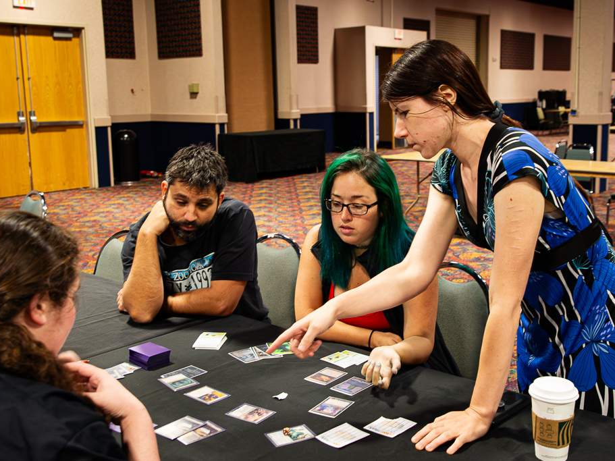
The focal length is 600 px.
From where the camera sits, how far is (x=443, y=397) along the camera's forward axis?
153 centimetres

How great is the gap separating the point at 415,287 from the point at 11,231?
1.03 m

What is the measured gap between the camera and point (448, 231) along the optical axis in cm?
159

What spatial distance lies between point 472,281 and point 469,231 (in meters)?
0.66

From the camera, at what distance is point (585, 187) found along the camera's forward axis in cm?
847

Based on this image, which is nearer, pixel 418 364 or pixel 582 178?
pixel 418 364

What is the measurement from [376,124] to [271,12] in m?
4.05

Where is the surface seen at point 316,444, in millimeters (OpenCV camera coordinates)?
(21, 472, 1320)

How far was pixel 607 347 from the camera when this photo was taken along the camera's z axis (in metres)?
1.48

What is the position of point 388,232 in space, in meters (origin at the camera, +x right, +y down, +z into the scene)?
(0.28, 0.01, 2.05)

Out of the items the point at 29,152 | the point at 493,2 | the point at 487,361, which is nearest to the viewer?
the point at 487,361

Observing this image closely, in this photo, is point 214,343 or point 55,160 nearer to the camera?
point 214,343

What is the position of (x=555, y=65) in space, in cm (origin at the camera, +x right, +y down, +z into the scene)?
(884, -589, 2147)

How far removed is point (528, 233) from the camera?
48.5 inches

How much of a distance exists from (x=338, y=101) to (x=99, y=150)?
6.09 metres

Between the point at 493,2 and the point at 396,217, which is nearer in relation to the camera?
the point at 396,217

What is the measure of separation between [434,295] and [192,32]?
9.79 m

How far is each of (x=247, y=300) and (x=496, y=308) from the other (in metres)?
1.36

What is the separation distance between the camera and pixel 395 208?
2035 mm

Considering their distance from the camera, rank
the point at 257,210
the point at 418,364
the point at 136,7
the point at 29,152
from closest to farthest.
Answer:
the point at 418,364
the point at 257,210
the point at 29,152
the point at 136,7

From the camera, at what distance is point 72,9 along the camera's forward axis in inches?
358

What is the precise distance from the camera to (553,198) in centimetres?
132

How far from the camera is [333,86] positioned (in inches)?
545
